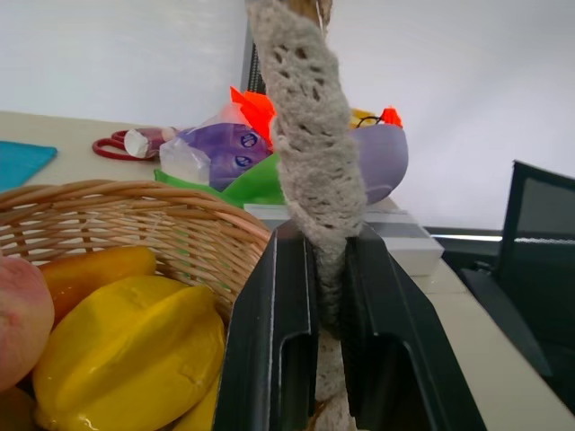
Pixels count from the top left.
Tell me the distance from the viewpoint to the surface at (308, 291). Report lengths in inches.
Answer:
2.4 inches
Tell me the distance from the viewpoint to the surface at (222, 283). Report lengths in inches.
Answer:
9.0 inches
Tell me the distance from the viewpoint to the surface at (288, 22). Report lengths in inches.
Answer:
2.4 inches
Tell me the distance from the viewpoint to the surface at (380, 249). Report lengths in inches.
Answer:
2.7 inches
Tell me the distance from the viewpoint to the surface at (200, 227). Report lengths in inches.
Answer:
9.0 inches
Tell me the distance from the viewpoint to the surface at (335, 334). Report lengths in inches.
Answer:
3.0 inches
